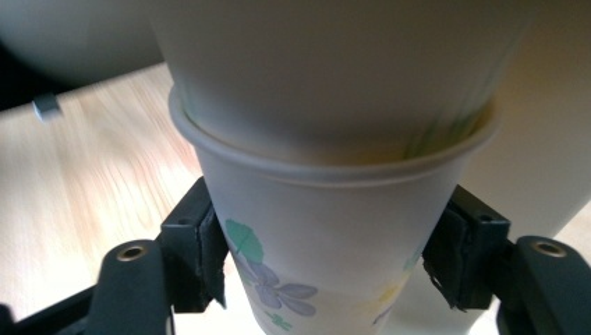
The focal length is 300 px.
In three-dimensional space, how far apart are point column 428, row 303 and the bottom flower-printed white paper cup at column 328, row 231 (centimeters)?
=> 12.9 cm
If I'm looking through this camera, how far away is the bottom flower-printed white paper cup at column 328, row 231 (centimeters)?
=> 5.3 cm
Point column 353, row 272 or point column 56, row 235: which one is farther away from the camera?
=> point column 56, row 235
the depth at point column 190, row 281 (centimeters)?
=> 6.8 cm
what is distance between point column 190, row 281 and point column 56, row 235
Answer in centimeters.
=> 21.0 cm
What is the Euclidean distance between point column 569, row 239 and point column 75, row 291 (centimeters)?
=> 31.6 cm
Say the depth of point column 75, row 291. Answer in centimeters.
=> 18.4 cm
